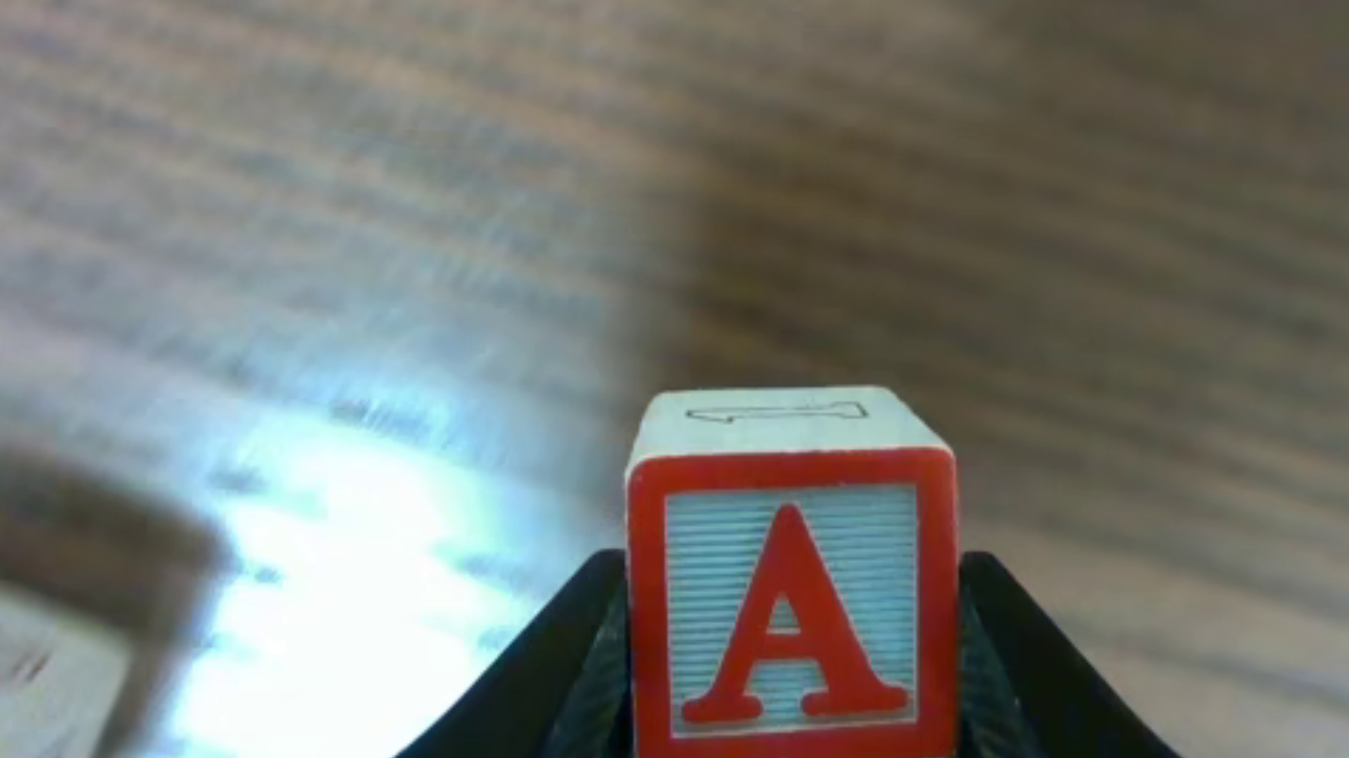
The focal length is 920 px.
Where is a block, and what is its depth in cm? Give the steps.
Position in the image: (790, 504)
Endpoints: (632, 584), (954, 576)
Size in pixels = √((954 − 632)² + (584 − 576)²) = 322 px
Physical size ≈ 2.8 cm
Distance = focal length × physical size ÷ size in pixels = 920 × 2.8 ÷ 322 = 8.0 cm
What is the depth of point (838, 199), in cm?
10.9
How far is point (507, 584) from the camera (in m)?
0.111
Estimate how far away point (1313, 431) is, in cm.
11.7
